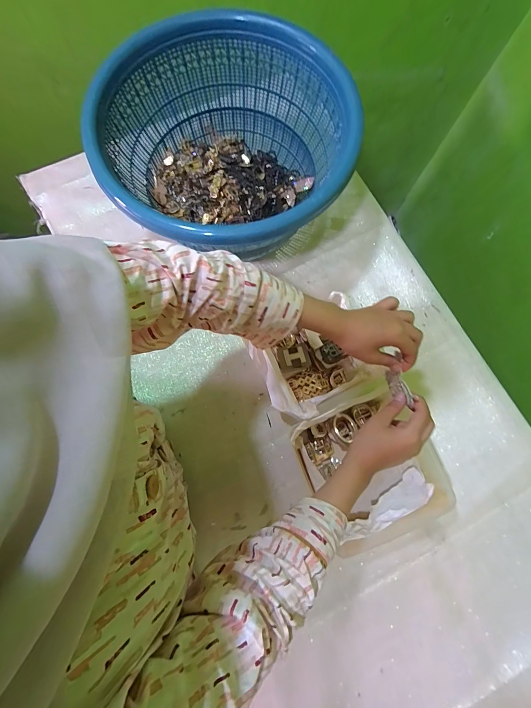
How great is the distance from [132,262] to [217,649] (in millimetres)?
325

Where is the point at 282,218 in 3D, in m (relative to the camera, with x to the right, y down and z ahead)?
(0.022, -0.174, 0.394)

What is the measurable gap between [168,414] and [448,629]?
542 millimetres

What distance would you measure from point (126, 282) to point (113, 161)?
0.330 metres

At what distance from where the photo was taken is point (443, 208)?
1.151 m

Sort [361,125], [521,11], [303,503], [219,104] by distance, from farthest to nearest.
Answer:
[521,11], [219,104], [361,125], [303,503]

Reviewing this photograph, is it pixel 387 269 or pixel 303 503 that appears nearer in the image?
pixel 303 503

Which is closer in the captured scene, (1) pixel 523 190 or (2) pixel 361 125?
(2) pixel 361 125

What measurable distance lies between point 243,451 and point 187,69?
0.655 metres

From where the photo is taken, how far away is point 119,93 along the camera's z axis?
47.0 centimetres

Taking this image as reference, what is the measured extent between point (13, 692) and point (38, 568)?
0.133 ft

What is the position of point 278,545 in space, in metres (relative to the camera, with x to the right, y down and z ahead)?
(0.014, 0.203, 0.326)

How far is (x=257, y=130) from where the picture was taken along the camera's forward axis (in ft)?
2.012

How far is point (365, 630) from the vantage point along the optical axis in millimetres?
468

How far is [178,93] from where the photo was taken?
1.777 ft

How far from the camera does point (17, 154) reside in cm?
110.9

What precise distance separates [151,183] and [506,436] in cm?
76.2

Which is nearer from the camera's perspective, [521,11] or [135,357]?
[135,357]

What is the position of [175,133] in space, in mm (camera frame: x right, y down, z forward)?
(-169, -412, 575)

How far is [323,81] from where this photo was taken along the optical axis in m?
0.478

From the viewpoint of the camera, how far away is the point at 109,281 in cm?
24.1

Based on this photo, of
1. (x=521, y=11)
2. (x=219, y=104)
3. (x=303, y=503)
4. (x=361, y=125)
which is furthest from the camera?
(x=521, y=11)

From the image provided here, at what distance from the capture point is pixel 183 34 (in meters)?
0.479
